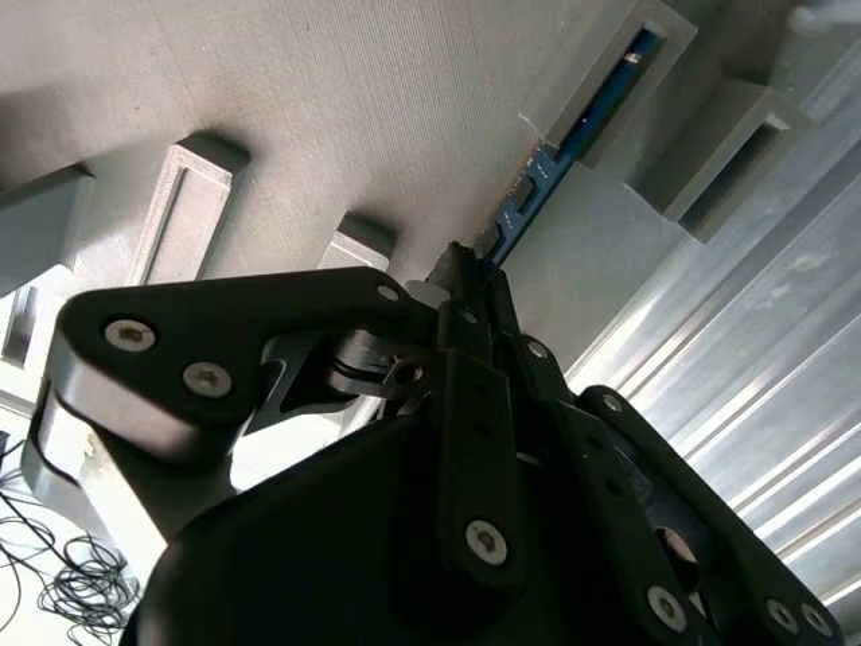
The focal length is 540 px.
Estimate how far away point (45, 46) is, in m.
0.14
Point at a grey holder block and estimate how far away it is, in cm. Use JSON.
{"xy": [731, 144], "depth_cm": 12.2}
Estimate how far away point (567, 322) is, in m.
0.17
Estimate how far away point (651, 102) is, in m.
0.14
